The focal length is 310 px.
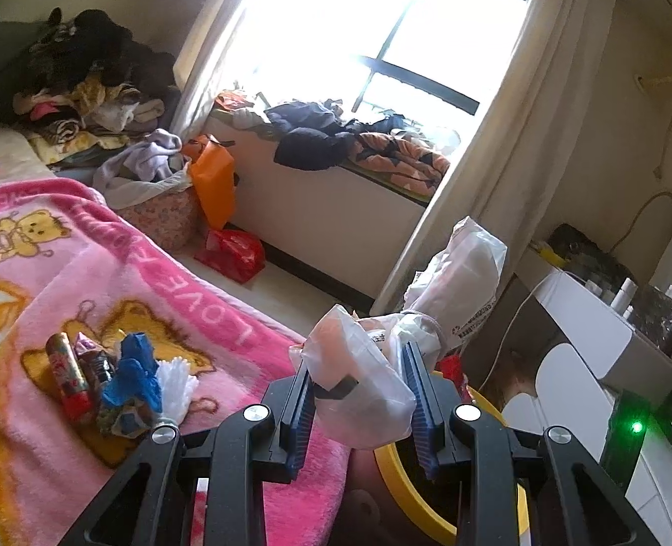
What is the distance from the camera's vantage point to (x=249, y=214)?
5.447ft

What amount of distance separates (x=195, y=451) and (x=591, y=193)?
1669 mm

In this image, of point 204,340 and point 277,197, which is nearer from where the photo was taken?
point 204,340

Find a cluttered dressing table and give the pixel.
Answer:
(660,364)

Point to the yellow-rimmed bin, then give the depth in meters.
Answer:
(408,485), 0.224 meters

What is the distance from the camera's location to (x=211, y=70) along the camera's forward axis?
1378 mm

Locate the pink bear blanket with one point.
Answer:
(56, 274)

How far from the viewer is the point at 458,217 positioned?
4.091ft

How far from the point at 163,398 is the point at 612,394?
0.79 metres

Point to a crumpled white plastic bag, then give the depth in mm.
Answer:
(353, 390), 93 mm

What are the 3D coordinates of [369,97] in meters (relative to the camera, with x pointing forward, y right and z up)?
(1.954, 0.221, 1.250)

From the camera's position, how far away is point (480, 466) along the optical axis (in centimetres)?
5.5

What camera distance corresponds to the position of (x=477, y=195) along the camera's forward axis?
1215 mm

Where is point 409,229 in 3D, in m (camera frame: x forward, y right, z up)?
(1.442, 0.351, 0.210)

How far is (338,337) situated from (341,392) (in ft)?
0.06

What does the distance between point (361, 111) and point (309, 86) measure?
16.55 inches

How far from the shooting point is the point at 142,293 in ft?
1.16

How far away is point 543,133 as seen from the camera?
1037 mm

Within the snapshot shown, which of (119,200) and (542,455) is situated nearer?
(542,455)

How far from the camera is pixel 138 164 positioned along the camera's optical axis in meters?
1.12

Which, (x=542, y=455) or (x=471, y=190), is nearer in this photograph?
(x=542, y=455)

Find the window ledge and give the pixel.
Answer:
(384, 183)
